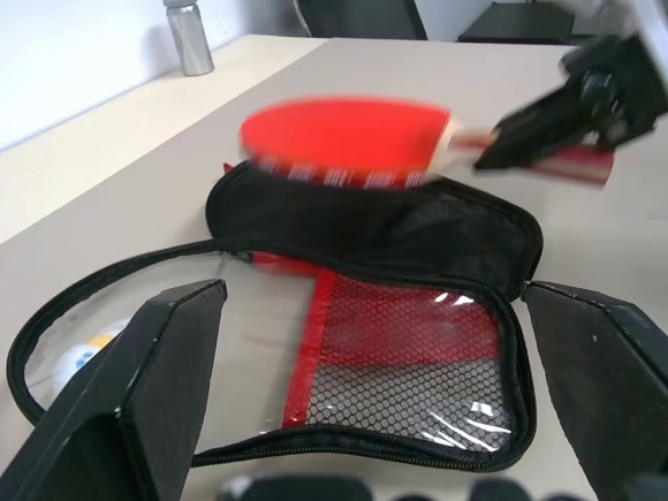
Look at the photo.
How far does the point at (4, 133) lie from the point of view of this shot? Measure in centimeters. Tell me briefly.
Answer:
Relative to the camera, the point at (4, 133) sits at a depth of 53.1cm.
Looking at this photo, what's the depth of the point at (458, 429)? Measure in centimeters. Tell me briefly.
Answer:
Looking through the camera, the point at (458, 429) is about 21.8cm away.
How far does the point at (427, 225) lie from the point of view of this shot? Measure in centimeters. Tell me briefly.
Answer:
The camera sees the point at (427, 225) at a depth of 32.8cm.
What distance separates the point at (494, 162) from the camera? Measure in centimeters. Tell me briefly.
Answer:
Relative to the camera, the point at (494, 162) sits at a depth of 28.3cm.
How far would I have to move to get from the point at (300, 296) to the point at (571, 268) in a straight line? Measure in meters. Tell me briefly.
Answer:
Between the point at (300, 296) and the point at (571, 268), the distance is 0.182m.
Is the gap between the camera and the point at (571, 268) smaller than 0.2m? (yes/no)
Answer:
No
